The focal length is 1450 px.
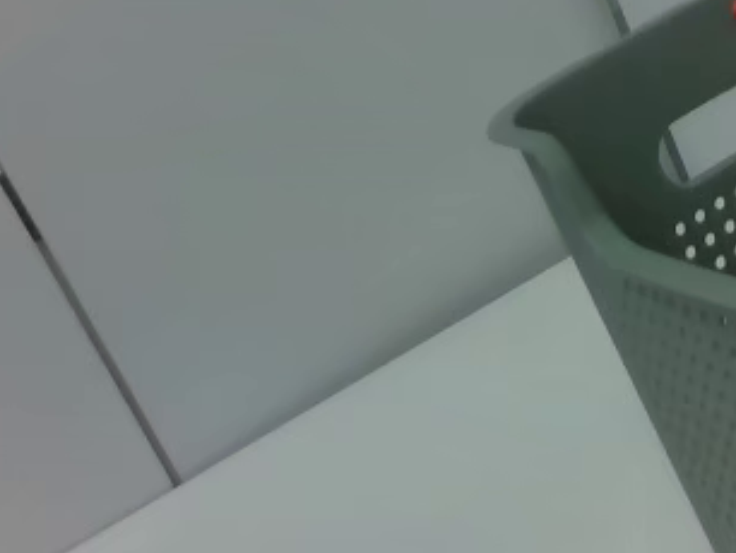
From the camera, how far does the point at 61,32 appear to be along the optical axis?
2.726ft

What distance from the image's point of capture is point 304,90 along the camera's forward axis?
0.88 meters

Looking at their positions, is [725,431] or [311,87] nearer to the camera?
[725,431]

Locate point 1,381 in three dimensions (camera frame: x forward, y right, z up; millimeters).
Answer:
(851, -209, -59)

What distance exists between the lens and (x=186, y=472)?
88.7cm

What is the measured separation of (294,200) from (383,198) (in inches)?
2.25

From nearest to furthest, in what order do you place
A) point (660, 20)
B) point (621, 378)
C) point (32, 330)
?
point (660, 20) < point (621, 378) < point (32, 330)

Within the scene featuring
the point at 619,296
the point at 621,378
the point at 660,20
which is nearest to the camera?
the point at 619,296

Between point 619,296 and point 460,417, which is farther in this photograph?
point 460,417

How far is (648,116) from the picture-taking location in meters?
0.54

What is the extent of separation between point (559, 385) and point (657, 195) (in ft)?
0.76

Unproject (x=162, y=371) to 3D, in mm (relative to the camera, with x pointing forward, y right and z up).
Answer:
(879, -122, -56)

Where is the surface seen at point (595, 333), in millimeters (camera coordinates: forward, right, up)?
(800, 126, -31)

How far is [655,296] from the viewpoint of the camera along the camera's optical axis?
43.2 centimetres

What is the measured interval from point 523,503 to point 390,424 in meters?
0.16

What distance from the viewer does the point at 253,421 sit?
0.90 meters

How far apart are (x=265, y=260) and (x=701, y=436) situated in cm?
45.5

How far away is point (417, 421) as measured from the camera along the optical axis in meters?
0.80

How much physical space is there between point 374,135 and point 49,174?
195 millimetres

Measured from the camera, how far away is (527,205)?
0.94 m

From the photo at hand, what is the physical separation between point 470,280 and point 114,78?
0.26 metres

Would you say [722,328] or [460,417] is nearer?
[722,328]

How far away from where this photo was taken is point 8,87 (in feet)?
2.71
